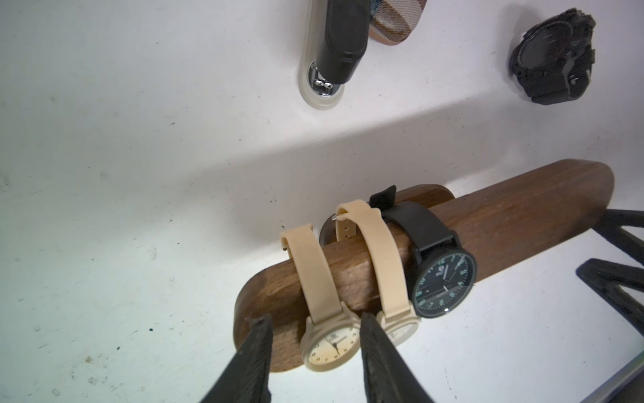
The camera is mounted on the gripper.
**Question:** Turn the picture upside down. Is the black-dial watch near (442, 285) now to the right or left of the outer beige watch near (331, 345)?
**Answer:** Left.

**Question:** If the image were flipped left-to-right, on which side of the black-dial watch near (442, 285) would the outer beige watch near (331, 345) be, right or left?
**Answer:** Right.

